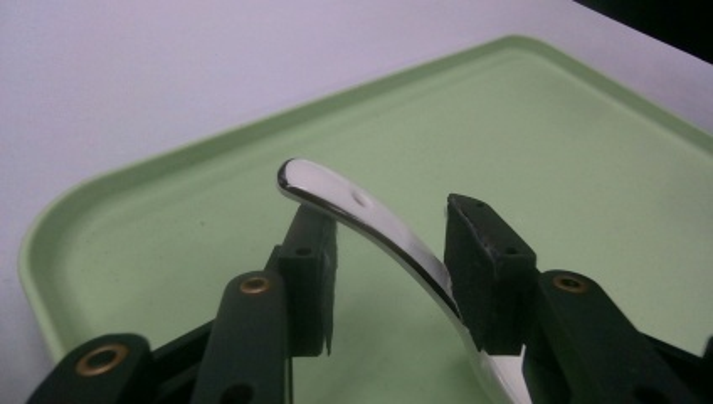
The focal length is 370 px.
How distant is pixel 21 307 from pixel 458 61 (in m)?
0.28

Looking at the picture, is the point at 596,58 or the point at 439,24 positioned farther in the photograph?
the point at 596,58

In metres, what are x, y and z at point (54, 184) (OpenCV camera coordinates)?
(-0.124, -0.007, 0.149)

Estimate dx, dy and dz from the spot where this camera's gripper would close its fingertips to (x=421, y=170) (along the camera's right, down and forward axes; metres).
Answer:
(0.025, -0.023, 0.083)

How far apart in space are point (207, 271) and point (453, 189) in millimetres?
125

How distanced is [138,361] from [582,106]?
1.055ft

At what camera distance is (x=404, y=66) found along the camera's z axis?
269 millimetres

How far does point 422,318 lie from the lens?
0.14 meters

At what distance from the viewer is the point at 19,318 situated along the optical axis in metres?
0.12

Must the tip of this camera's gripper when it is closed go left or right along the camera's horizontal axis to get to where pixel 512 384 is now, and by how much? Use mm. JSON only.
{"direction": "right", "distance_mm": 30}

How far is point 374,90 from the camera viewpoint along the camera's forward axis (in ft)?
0.74

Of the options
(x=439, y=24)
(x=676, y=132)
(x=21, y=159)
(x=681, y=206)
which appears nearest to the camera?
(x=21, y=159)

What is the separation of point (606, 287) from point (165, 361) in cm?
18.6

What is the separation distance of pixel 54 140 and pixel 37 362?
0.10 metres

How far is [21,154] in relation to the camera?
0.509 feet

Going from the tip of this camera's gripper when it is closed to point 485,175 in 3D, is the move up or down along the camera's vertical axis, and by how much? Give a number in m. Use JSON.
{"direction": "up", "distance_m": 0.021}

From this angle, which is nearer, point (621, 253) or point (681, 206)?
point (621, 253)

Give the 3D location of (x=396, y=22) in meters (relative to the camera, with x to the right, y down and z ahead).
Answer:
(0.036, -0.155, 0.314)

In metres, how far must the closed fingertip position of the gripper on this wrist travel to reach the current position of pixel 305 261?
0.05

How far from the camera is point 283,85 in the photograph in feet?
0.73

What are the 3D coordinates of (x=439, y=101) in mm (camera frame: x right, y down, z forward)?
(56, -66, 242)

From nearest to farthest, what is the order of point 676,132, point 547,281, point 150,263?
1. point 547,281
2. point 150,263
3. point 676,132

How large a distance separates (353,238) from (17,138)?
0.15 m

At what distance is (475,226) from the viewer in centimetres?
8.2

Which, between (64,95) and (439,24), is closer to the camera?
(64,95)

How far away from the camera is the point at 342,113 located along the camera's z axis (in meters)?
0.21

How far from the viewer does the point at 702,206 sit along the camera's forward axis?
227 mm
